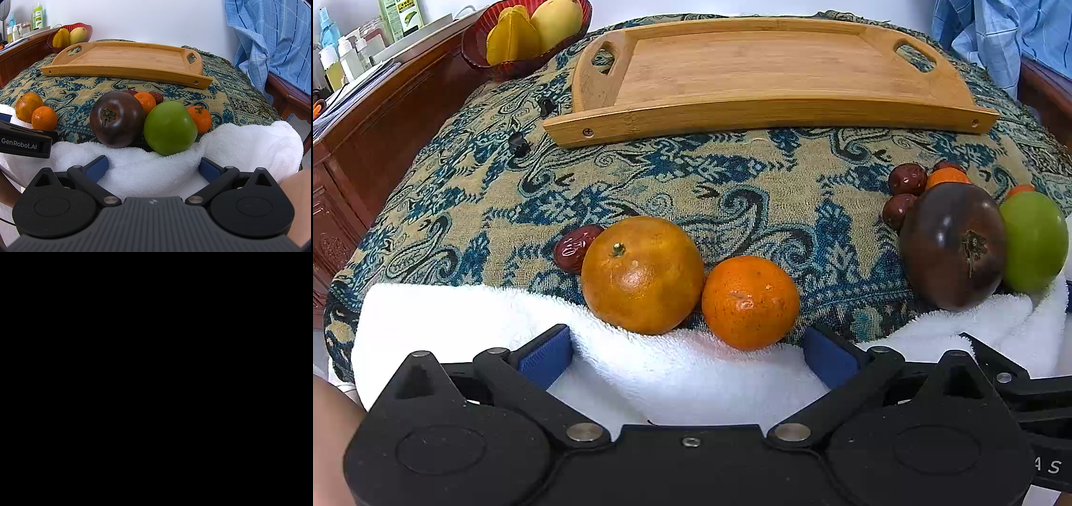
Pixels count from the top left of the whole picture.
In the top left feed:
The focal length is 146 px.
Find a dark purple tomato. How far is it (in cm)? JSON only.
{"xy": [116, 118], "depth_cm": 14.4}
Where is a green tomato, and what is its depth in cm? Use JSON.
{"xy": [170, 128], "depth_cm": 13.7}
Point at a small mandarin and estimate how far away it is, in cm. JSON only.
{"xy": [146, 101], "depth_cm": 18.8}
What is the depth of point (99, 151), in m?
0.152
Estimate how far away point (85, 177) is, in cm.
7.4
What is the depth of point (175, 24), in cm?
61.3
